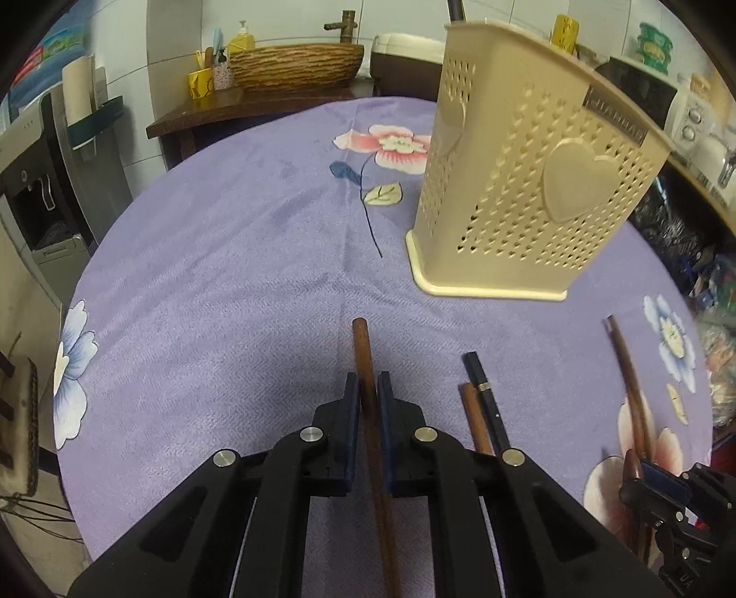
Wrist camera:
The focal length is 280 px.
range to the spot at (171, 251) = 17.2 cm
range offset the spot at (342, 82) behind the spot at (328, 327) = 42.5 cm
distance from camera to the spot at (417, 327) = 15.9 cm
